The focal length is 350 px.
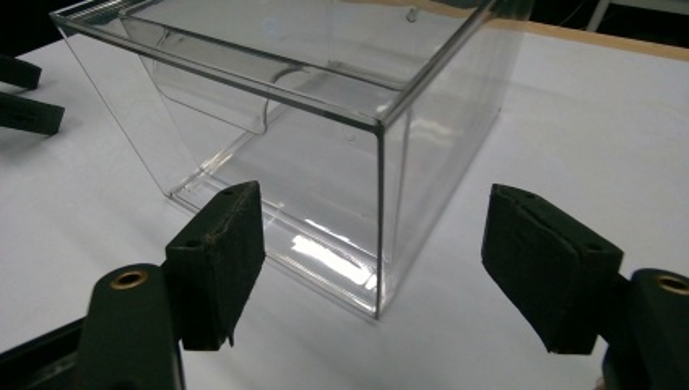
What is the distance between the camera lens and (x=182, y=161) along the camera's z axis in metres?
0.215

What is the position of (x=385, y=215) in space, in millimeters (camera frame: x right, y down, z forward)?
(13, 6, 106)

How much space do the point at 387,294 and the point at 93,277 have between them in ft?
0.521

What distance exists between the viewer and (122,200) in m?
0.227

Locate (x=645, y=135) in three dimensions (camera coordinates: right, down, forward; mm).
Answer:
(207, -40, 240)

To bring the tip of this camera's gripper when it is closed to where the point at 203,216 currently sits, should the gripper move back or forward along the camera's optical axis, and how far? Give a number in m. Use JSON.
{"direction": "back", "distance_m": 0.035}

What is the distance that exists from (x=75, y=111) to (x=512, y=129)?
1.169 ft

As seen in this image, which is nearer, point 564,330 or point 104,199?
point 564,330

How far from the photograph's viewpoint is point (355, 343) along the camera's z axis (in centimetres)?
15.9

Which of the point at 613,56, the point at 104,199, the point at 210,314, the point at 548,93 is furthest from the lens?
the point at 613,56

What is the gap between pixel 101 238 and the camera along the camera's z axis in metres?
0.208

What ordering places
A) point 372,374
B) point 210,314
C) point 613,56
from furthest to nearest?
point 613,56, point 372,374, point 210,314

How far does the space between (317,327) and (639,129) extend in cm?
25.6

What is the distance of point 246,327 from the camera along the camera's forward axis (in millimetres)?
167

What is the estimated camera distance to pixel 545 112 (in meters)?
0.261

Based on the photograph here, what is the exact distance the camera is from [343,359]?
15.4cm

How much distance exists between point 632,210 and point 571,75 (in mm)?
146

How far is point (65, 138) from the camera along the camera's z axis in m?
0.276

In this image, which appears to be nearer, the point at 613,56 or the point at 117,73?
the point at 117,73

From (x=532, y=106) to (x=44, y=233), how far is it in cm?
34.1

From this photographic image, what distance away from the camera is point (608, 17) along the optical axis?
153.5 centimetres

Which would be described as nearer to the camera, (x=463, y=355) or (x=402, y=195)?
(x=402, y=195)

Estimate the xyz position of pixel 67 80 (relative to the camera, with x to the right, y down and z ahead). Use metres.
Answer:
(-0.268, -0.111, 0.340)

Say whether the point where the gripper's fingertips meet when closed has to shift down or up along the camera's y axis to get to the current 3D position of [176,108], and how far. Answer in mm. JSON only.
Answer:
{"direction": "up", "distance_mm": 52}

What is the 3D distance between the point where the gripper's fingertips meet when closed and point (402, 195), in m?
0.012

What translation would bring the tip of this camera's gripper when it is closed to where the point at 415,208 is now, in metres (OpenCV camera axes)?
(0.019, -0.001, 0.025)

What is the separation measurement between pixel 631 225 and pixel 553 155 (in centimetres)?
6.1
